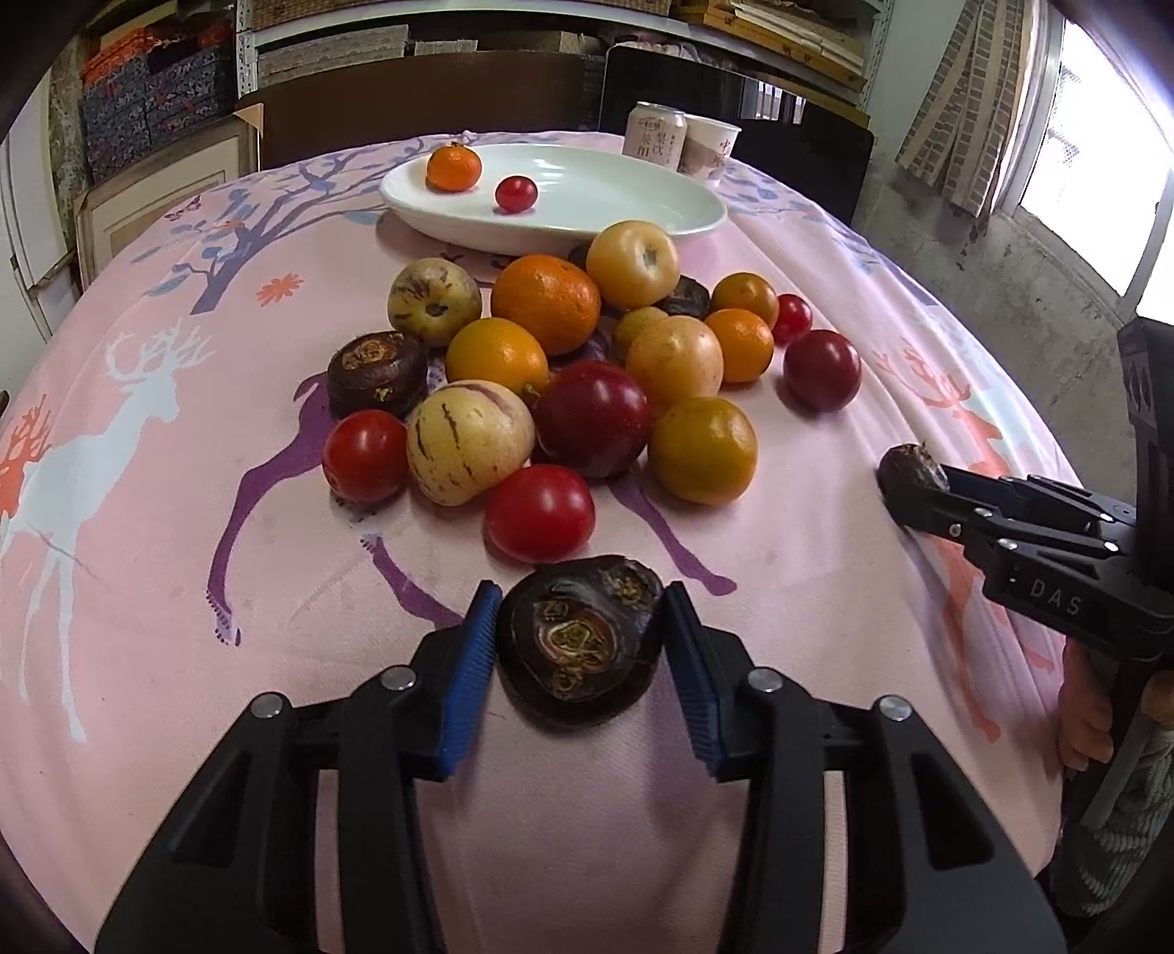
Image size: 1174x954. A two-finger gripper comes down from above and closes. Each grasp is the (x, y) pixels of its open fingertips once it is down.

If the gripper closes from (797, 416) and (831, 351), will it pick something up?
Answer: Yes

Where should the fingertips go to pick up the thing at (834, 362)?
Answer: [[775, 335], [865, 431]]

